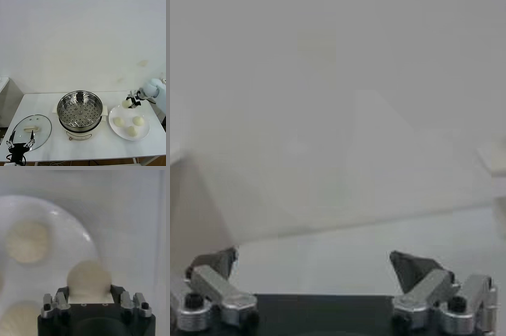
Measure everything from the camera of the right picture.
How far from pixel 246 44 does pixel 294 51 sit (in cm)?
8.6

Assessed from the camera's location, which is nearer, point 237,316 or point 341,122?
point 237,316

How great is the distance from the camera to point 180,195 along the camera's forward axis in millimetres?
748

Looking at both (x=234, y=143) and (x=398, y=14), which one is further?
(x=234, y=143)

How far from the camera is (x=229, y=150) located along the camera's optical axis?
0.721 m

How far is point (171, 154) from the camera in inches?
26.37

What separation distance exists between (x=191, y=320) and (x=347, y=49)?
0.585m

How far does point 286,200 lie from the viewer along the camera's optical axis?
74.0 cm

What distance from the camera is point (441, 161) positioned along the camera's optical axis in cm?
70.7

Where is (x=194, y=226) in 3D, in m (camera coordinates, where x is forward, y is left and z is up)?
(0.763, 0.282, -0.114)

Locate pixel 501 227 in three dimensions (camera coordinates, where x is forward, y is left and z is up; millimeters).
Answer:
(380, -148, -54)

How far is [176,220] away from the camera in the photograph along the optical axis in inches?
29.97

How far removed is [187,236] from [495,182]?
1.902 ft

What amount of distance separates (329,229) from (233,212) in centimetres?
18.6

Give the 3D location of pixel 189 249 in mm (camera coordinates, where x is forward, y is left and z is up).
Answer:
(776, 297, -162)

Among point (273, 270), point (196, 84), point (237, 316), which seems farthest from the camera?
point (196, 84)

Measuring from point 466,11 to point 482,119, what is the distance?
17.5 centimetres

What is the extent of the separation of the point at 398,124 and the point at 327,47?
6.99 inches

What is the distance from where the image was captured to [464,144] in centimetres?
69.8

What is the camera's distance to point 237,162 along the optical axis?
0.726 m

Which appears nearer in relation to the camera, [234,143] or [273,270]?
[273,270]

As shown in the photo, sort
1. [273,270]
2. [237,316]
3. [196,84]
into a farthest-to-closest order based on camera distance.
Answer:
[196,84], [273,270], [237,316]

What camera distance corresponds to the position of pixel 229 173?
73.2cm
